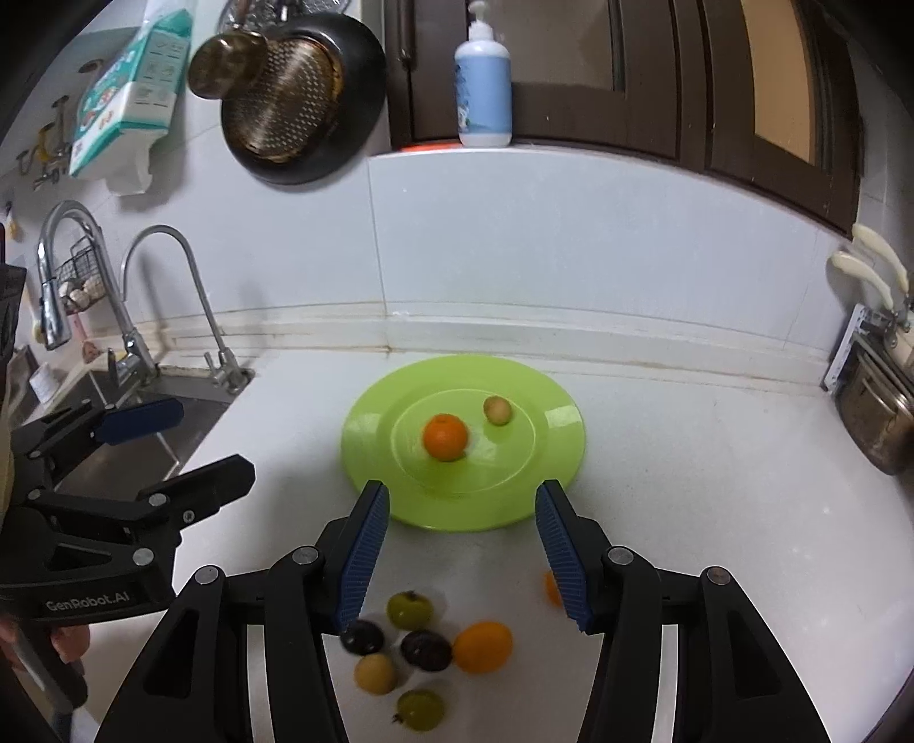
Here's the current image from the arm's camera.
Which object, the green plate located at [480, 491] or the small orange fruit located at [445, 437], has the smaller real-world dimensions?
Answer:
small orange fruit
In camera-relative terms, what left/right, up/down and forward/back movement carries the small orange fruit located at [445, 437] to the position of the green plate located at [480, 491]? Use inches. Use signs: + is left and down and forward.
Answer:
-1.1, 1.7, -0.5
